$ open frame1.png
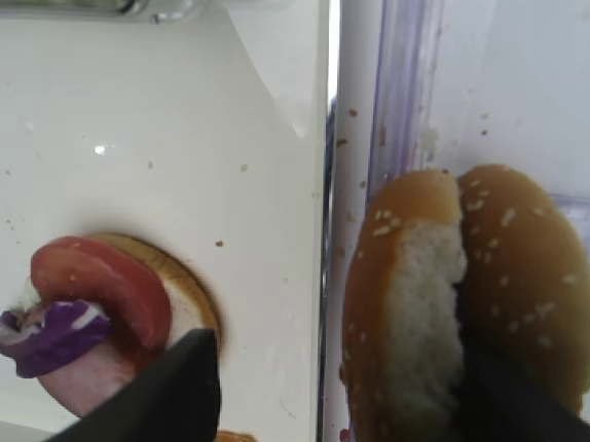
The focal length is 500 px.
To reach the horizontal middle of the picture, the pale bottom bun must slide left.
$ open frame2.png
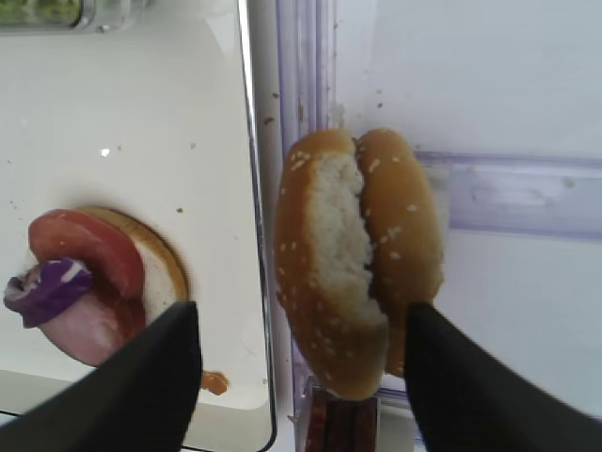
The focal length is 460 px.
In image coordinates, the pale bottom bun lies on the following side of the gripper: left.
